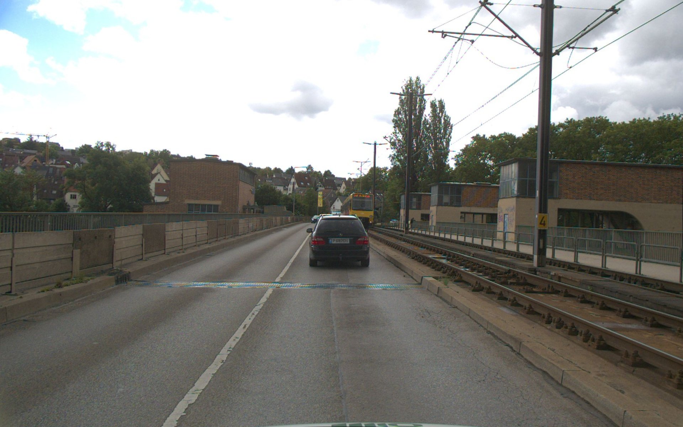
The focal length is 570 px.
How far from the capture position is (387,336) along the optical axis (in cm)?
702

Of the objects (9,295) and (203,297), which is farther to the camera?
(203,297)

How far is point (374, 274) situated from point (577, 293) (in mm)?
5135

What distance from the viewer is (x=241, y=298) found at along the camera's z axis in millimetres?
10105

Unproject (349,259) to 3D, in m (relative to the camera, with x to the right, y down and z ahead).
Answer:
(0.05, 1.30, 15.83)

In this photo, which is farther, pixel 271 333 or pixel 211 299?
pixel 211 299

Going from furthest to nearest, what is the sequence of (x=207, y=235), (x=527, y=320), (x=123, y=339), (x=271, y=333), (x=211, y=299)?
(x=207, y=235)
(x=211, y=299)
(x=527, y=320)
(x=271, y=333)
(x=123, y=339)

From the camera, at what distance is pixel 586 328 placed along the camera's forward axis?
692cm

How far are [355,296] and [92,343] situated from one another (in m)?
5.05

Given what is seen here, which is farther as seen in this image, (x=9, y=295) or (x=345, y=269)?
(x=345, y=269)

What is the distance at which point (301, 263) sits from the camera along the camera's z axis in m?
17.3

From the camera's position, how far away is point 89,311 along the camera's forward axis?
8.59m

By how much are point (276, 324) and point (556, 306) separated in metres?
4.62

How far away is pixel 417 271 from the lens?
13841 millimetres

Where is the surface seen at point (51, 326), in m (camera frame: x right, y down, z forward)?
(-3.83, 1.43, 7.44)

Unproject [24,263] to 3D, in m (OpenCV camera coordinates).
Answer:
(-5.11, 0.81, 9.10)

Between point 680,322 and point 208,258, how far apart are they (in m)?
14.1

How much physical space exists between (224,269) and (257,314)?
7059 mm

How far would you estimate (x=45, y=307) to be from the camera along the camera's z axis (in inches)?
339

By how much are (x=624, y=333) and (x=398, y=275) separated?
7443 millimetres

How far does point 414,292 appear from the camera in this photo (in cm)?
1113

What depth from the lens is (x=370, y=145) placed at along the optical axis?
67.2m

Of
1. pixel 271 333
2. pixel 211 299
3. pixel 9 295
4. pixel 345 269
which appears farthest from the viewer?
pixel 345 269
